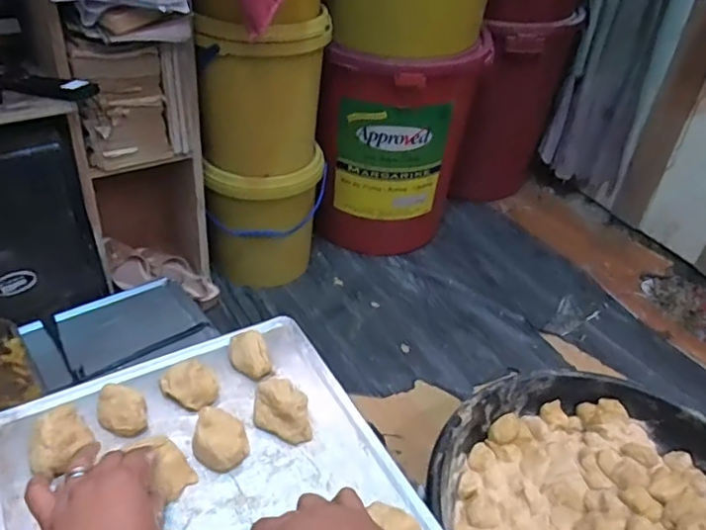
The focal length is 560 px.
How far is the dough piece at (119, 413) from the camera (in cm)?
53.8
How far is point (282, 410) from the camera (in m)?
0.54
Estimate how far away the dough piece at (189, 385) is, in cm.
56.8
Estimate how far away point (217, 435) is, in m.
0.51
